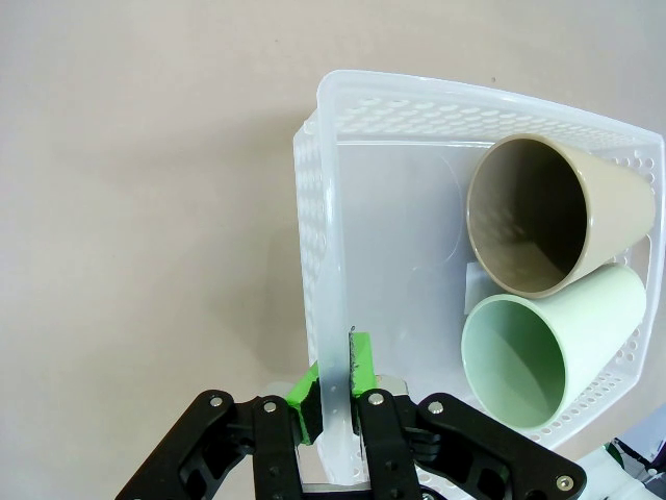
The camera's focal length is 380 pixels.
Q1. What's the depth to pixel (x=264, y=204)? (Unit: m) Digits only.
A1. 0.227

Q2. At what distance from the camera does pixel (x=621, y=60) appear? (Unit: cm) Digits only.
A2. 25.9

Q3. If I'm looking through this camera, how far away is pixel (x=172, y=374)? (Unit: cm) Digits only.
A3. 23.7

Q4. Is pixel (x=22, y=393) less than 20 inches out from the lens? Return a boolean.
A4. True

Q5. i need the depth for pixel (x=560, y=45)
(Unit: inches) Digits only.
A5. 9.6

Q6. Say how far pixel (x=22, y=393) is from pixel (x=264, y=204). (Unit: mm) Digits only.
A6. 254

